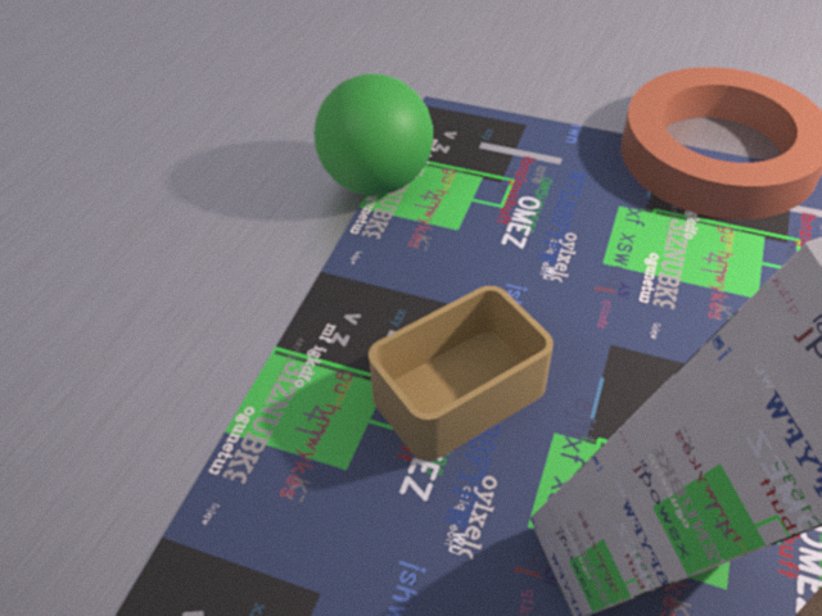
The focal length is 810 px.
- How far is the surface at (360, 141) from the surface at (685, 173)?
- 7.0 inches
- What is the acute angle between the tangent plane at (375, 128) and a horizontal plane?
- 49 degrees
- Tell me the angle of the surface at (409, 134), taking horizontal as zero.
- 62 degrees
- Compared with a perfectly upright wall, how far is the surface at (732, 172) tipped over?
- 90 degrees
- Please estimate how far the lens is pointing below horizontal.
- 49 degrees
